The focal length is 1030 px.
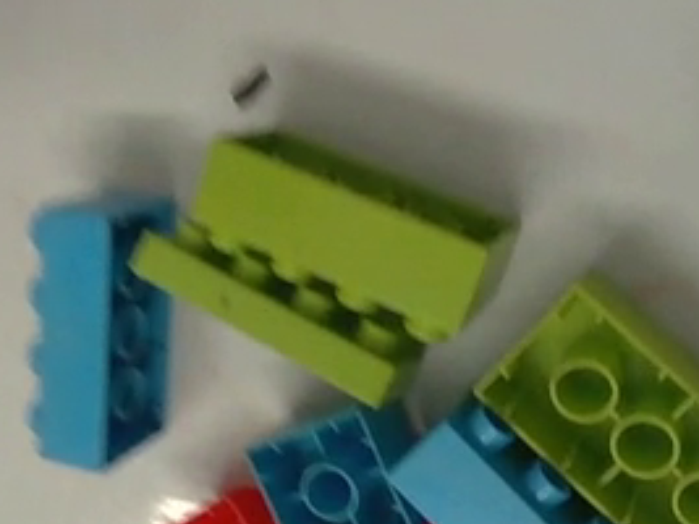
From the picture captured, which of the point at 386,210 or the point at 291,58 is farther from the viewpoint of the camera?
the point at 291,58

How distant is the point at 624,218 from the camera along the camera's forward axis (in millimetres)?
222

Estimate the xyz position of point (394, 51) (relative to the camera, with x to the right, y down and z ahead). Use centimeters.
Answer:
(1.0, -4.7, 23.2)

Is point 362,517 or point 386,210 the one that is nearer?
point 386,210

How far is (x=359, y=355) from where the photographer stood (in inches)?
8.46

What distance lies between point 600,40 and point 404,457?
95 mm

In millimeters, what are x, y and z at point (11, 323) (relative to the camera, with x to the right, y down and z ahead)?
(-95, 17, 283)

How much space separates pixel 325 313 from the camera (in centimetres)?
22.1

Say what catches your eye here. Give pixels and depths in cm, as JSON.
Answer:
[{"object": "loose legos", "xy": [341, 491], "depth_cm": 23.7}]

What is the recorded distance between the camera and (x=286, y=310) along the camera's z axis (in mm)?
220

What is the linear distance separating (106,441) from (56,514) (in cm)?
5.8

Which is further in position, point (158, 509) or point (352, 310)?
point (158, 509)

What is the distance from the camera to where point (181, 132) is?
10.01 inches

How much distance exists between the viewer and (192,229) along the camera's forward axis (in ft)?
0.755

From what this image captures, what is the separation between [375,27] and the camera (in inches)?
9.17

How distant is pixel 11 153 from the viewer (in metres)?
0.273

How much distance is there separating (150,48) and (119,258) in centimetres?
5.5

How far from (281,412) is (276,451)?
2.2cm
